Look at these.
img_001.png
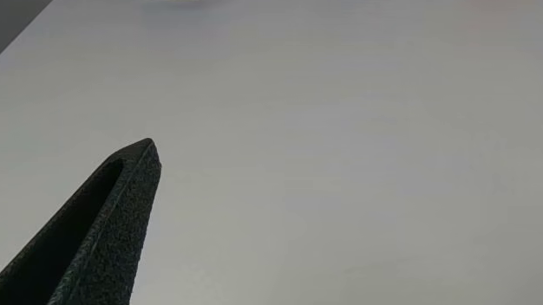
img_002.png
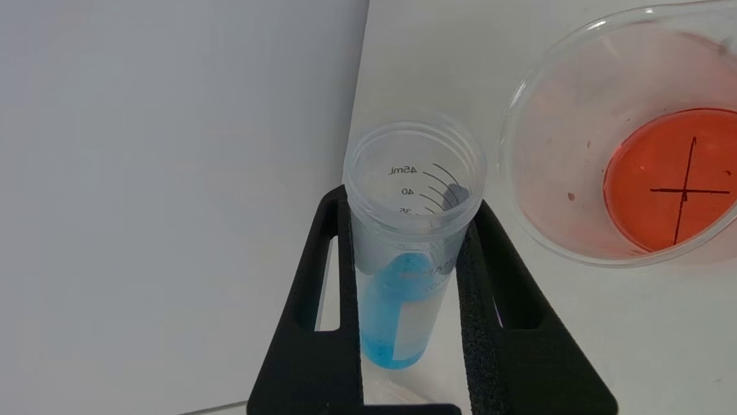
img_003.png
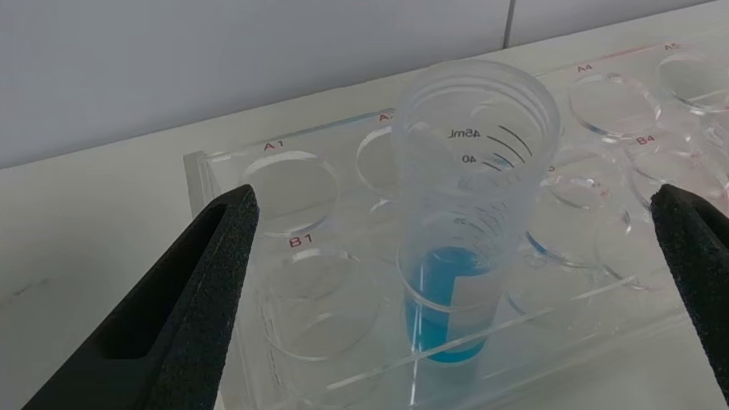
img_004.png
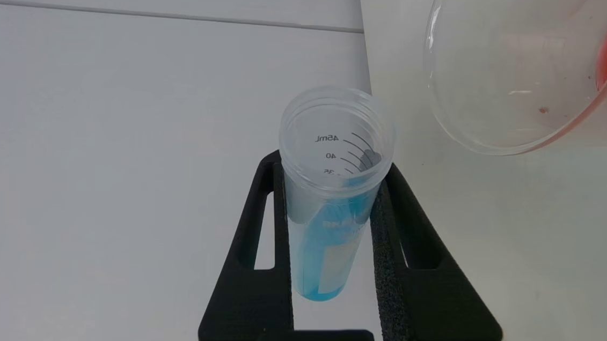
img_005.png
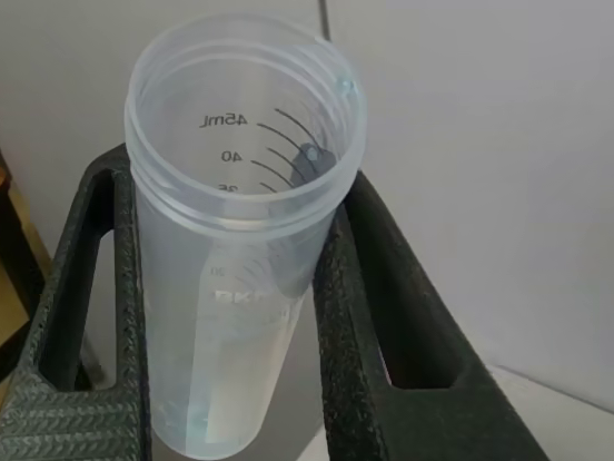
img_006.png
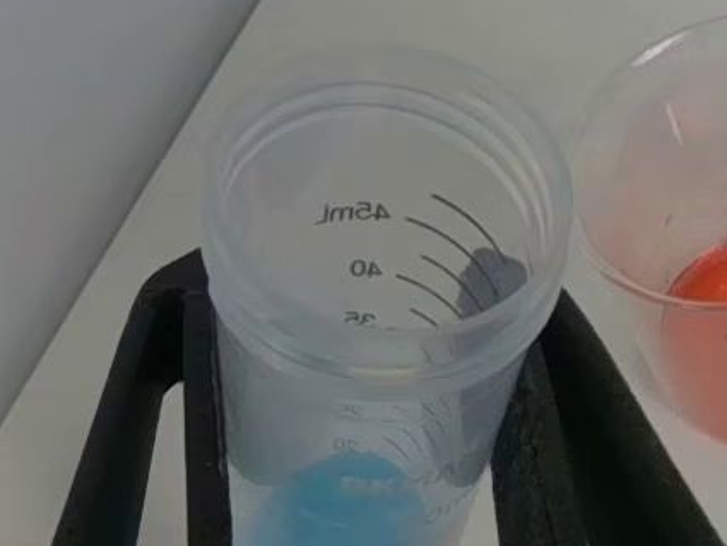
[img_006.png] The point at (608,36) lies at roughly 0.44 m from the camera.
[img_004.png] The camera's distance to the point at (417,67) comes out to 0.35 m.
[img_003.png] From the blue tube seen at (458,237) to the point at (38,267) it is 0.21 m.
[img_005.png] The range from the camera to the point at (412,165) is 0.43 m.
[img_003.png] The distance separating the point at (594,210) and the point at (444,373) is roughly 0.08 m.
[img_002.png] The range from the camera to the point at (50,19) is 0.26 m.
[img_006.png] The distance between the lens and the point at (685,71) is 0.28 m.
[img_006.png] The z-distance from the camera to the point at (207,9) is 0.50 m.
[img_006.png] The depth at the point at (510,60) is 0.45 m.
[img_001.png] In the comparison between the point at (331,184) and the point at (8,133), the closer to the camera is the point at (331,184).
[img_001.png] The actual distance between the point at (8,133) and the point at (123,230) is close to 0.31 m.
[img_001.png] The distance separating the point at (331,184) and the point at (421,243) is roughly 0.06 m.
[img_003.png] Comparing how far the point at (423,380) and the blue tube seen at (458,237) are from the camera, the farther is the point at (423,380).
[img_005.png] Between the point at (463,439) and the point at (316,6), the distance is 0.34 m.
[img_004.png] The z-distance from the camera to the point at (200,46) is 0.38 m.
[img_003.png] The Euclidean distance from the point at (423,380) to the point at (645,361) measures 0.09 m.
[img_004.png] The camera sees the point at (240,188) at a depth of 0.36 m.
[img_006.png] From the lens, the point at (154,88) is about 0.49 m away.
